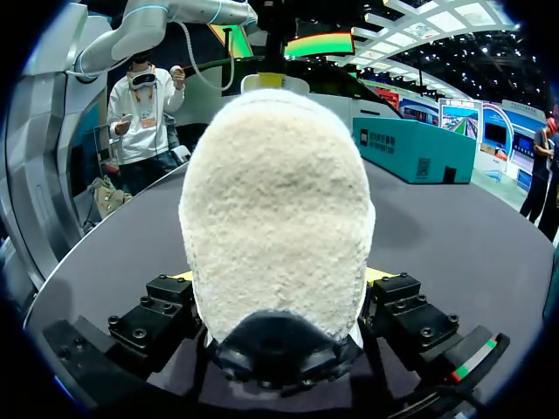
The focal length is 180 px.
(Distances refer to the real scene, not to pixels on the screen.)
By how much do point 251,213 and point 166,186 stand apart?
420mm

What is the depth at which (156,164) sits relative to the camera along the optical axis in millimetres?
959

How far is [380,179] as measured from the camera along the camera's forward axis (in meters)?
0.37

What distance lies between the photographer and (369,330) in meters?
0.07

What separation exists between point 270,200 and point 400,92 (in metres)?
6.19

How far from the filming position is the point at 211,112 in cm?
224.5

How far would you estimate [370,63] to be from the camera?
3.95 metres

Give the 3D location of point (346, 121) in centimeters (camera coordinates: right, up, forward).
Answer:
(89.5, 113.2, 236.7)

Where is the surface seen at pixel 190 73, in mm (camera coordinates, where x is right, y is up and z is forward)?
(-1411, 1938, 2061)

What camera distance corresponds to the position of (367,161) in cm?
51.9

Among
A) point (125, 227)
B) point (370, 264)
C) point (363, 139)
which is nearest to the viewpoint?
point (370, 264)

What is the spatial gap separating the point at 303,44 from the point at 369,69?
103.44 inches

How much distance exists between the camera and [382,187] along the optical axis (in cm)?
32.4

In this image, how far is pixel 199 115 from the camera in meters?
2.24

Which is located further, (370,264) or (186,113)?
(186,113)

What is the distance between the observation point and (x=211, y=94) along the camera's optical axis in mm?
2168

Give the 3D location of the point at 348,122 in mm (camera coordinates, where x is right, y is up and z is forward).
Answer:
(935, 1123, 2370)

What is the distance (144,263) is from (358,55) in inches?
245.44

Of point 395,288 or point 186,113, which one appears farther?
point 186,113

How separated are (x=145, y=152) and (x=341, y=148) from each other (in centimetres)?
122.5

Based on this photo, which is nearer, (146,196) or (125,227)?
(125,227)

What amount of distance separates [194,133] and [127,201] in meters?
2.39

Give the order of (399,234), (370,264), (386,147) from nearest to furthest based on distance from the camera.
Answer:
(370,264)
(399,234)
(386,147)
